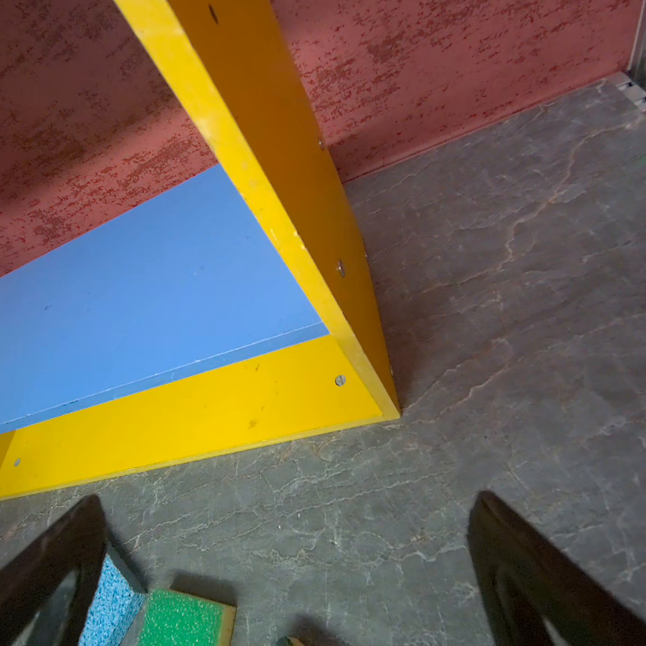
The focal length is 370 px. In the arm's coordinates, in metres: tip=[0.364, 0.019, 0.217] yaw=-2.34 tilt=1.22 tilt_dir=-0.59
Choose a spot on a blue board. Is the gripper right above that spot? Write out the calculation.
Blue board: at (167, 297)
Going straight down, the gripper lands at: (424, 592)
Offset right in the picture: about -0.115 m
Offset up in the picture: about 0.160 m
Picture right, in the arm's axes = (cos(yaw), sin(yaw)) = (cos(-2.34), sin(-2.34)) = (-0.696, -0.718)
Picture up, in the arm's axes = (-sin(yaw), cos(yaw)) = (0.718, -0.696)
Move = offset right * picture right + offset up * picture up = -0.115 * (-0.696, -0.718) + 0.160 * (0.718, -0.696) = (0.195, -0.029) m
Goal = tip + move = (0.364, 0.019) + (0.195, -0.029) = (0.559, -0.010) m
Distance to move = sqrt(0.195^2 + (-0.029)^2) = 0.197 m
Lined up (within 0.02 m)? 0.197 >= 0.02, so no
